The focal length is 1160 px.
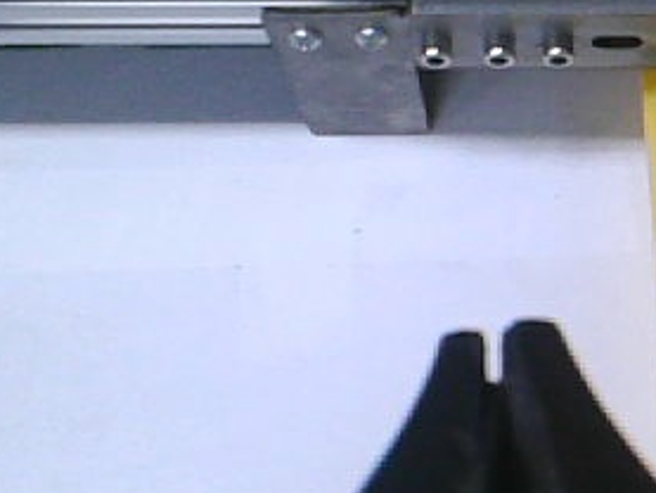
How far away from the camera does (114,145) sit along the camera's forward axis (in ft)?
1.13

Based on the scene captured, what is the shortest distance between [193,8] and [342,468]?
11.9cm

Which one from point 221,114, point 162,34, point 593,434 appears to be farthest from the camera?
point 221,114

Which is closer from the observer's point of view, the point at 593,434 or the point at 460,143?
the point at 593,434

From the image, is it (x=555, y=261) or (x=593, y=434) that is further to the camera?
(x=555, y=261)

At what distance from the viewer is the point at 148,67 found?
35.1cm

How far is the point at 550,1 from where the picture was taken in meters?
0.25

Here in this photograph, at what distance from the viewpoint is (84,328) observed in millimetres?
327

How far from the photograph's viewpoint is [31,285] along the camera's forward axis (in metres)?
0.33

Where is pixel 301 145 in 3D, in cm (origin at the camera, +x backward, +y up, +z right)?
(-33.4, 2.9, -0.8)

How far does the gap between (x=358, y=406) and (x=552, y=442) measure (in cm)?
21.8

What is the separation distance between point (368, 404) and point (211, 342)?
0.148ft

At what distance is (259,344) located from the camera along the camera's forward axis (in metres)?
0.32

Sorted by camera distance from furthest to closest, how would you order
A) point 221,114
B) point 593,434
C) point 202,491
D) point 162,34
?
point 221,114
point 202,491
point 162,34
point 593,434

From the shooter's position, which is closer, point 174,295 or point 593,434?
point 593,434

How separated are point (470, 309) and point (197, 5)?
0.349 feet

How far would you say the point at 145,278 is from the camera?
0.33m

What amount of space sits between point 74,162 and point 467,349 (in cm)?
25.2

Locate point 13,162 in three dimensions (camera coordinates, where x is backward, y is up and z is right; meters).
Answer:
(-0.348, 0.025, -0.088)

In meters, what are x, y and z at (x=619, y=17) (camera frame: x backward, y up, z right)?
(-0.251, 0.051, 0.065)

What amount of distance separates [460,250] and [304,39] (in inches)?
3.02

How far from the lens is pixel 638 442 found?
0.952 ft

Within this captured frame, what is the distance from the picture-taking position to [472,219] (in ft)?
1.04
